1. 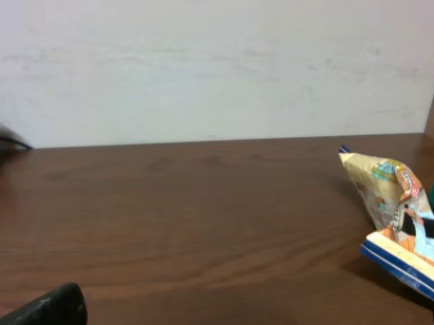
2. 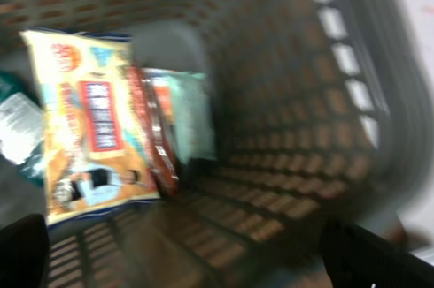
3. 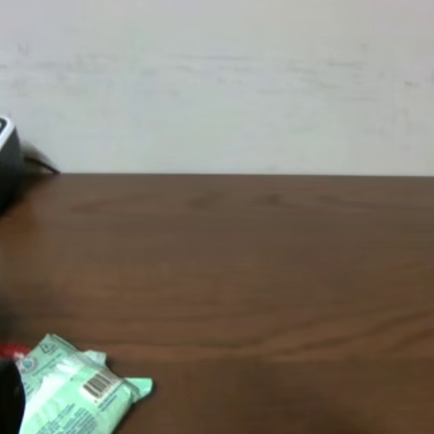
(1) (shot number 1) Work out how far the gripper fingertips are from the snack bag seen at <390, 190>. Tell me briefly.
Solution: My estimate: 30.3 cm.
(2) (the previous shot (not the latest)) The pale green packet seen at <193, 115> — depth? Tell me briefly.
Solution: Somewhere near 39.2 cm.
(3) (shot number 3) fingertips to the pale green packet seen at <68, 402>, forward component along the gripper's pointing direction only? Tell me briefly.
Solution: Roughly 11.6 cm.
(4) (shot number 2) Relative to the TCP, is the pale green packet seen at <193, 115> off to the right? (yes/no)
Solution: yes
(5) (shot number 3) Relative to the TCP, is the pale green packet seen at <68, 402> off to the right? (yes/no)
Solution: no
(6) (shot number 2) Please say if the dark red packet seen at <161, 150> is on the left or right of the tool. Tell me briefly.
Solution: Left, that's it.
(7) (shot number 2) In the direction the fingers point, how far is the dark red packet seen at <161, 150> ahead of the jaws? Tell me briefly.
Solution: 24.1 cm forward.
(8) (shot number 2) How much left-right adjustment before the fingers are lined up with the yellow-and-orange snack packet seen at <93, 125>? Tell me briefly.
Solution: 9.9 cm to the left, roughly.
